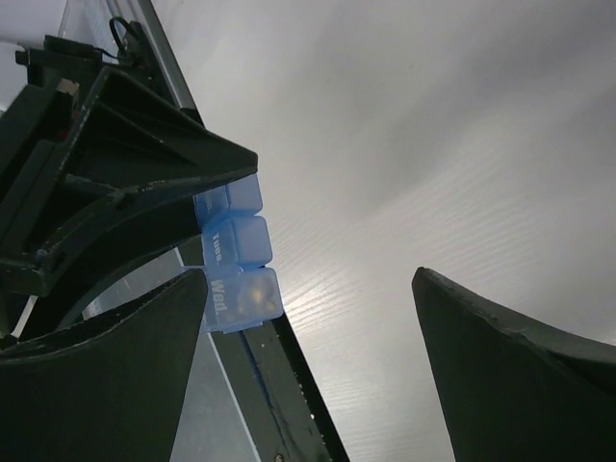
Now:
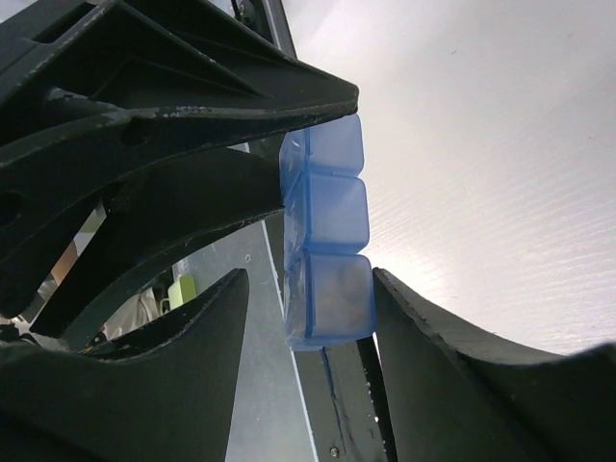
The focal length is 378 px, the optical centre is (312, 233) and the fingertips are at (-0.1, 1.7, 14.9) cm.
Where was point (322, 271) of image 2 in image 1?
[239, 281]
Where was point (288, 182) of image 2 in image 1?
[206, 216]
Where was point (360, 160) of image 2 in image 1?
[260, 203]
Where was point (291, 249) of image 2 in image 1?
[215, 266]
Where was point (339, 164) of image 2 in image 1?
[247, 207]
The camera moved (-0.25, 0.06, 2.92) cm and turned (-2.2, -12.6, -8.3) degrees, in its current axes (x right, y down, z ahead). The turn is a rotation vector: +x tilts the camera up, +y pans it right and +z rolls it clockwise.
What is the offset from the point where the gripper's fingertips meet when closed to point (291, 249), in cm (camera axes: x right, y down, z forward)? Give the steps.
Same point in image 1: (215, 266)
Lens distortion: small
Corrected for the turn = (215, 266) rotated by (2.2, 12.6, 8.3) degrees = (297, 243)
Shift in x = 297 - 291 = 6 px, too small to triangulate
Estimated depth ≈ 14.3 cm
Right of the camera = (x - centre x) * depth / focal length = (291 - 312) * 14.3 / 378 = -0.8 cm
Down from the camera = (y - centre y) * depth / focal length = (249 - 233) * 14.3 / 378 = 0.6 cm
From the fingertips = (right, down, depth) - fingertips = (-0.8, 0.6, 14.3) - (-0.1, 1.7, 14.9) = (-0.7, -1.1, -0.6) cm
Between the fingers? maybe
